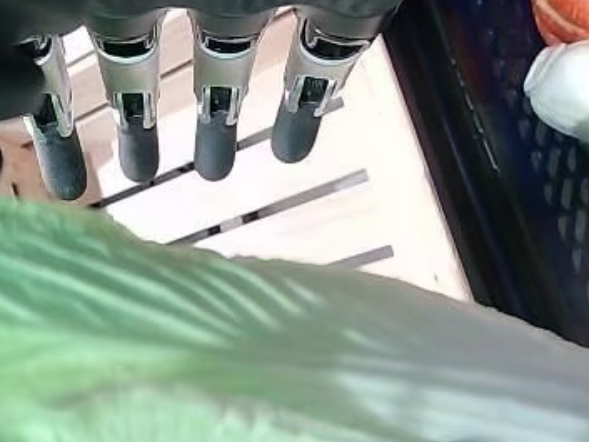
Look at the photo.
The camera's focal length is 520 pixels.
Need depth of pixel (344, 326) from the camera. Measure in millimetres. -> Roughly 158 mm.
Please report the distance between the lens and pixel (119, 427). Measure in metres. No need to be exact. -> Looks like 0.12 m.
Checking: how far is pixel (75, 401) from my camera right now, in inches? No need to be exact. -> 5 in from the camera.
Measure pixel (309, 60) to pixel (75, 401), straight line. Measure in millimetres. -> Estimated: 101 mm.
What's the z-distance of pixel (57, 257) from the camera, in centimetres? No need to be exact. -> The depth is 13 cm.
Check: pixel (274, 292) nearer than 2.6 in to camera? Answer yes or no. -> No.
